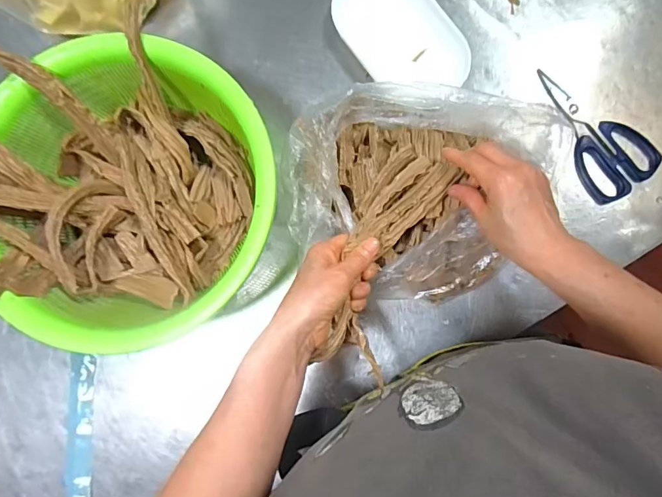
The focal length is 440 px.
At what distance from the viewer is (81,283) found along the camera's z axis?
46.2 cm

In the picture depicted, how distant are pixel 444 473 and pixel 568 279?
208 millimetres

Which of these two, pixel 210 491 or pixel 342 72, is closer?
pixel 210 491

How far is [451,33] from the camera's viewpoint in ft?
1.520

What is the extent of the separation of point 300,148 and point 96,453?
0.394 m

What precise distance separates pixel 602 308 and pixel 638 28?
0.360m

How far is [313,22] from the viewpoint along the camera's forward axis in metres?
0.523

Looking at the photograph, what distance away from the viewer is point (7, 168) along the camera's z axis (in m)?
0.449

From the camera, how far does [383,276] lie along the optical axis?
0.428 metres

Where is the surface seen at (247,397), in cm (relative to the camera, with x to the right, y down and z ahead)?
(-5.9, 11.0, 34.1)

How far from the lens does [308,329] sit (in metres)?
0.363

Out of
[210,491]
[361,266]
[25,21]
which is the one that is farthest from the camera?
[25,21]

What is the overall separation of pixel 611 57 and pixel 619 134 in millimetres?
91

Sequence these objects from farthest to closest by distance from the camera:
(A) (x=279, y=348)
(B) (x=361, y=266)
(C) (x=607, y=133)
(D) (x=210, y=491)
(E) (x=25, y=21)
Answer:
(E) (x=25, y=21)
(C) (x=607, y=133)
(B) (x=361, y=266)
(A) (x=279, y=348)
(D) (x=210, y=491)

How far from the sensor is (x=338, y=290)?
0.375m

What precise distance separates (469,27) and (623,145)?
0.717 ft

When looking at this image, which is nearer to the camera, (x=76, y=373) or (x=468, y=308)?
(x=468, y=308)

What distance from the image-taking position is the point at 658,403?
18.0 cm

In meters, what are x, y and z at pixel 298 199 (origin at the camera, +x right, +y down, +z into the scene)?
(-0.028, -0.048, 0.430)

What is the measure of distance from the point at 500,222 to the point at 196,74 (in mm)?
317

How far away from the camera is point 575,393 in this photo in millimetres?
198

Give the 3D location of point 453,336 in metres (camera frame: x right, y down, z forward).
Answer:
(0.135, 0.095, 0.472)
